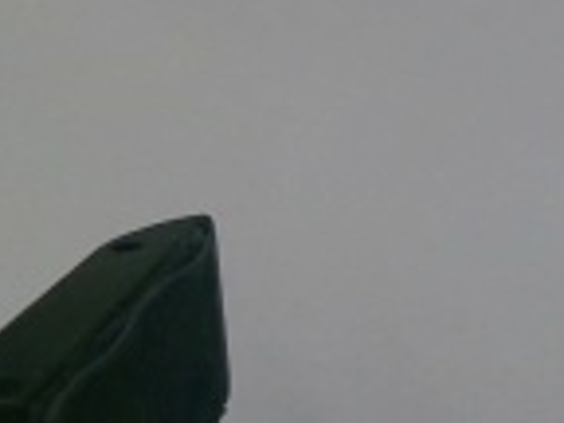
> In terms of depth, which comes first from the camera: point (x=413, y=381) or point (x=186, y=182)?
point (x=413, y=381)
> From the camera's point of view, is point (x=428, y=95) more than 30 centimeters away? (Y/N)
N
> what depth is point (x=158, y=377) at
Report lengths in cm.
approx. 7.9 centimeters
> Range to point (x=350, y=397) (cm)?
approx. 17.8 centimeters
> Please tell me the depth of point (x=64, y=268) as seen from the camera. Report lengths in cm.
approx. 20.4 centimeters
> Give an estimate of the distance between point (x=158, y=377) and point (x=64, y=268). Report lengths in cm.
approx. 13.1 centimeters
